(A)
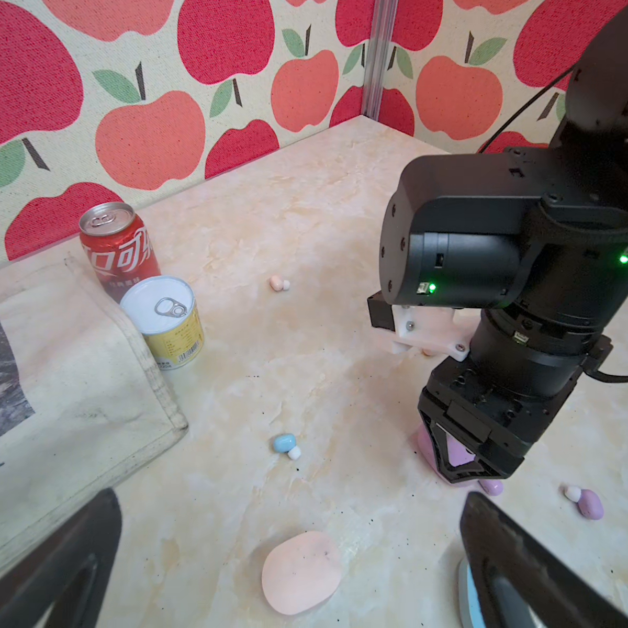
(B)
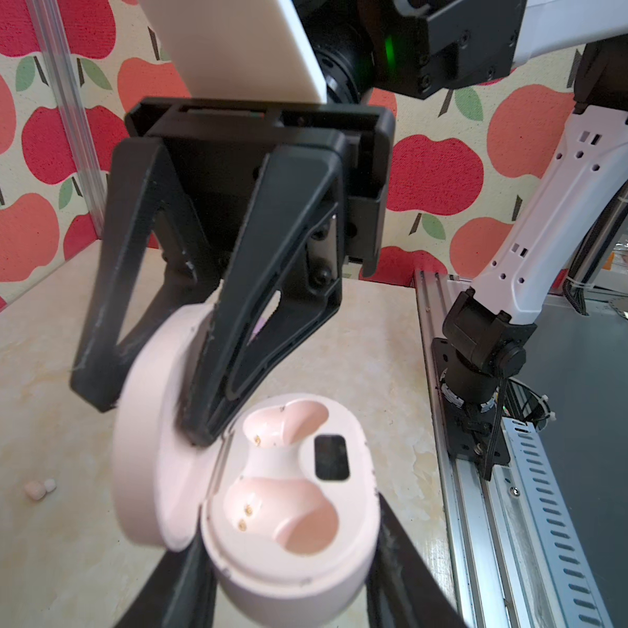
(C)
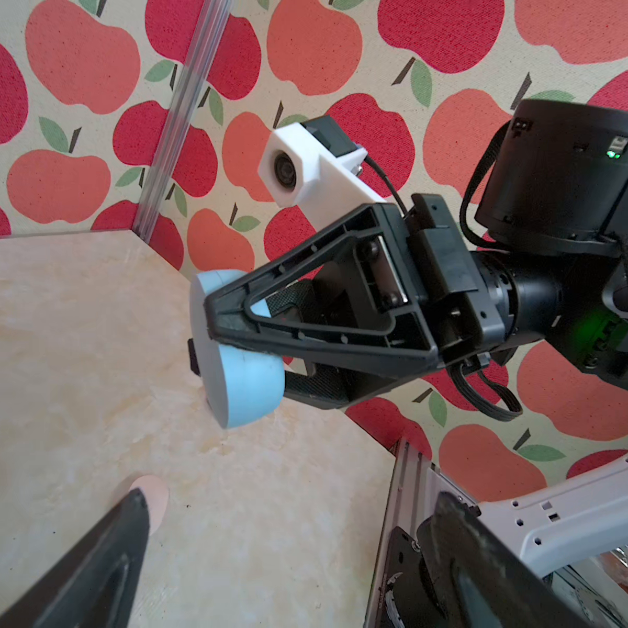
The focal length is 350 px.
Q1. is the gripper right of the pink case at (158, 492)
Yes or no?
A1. Yes.

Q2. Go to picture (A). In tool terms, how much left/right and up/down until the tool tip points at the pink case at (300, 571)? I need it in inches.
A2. 0.3 in right, then 7.1 in down.

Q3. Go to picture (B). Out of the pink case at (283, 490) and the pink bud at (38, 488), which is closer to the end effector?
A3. The pink case.

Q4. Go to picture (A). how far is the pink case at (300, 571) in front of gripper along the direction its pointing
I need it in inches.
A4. 3.2 in.

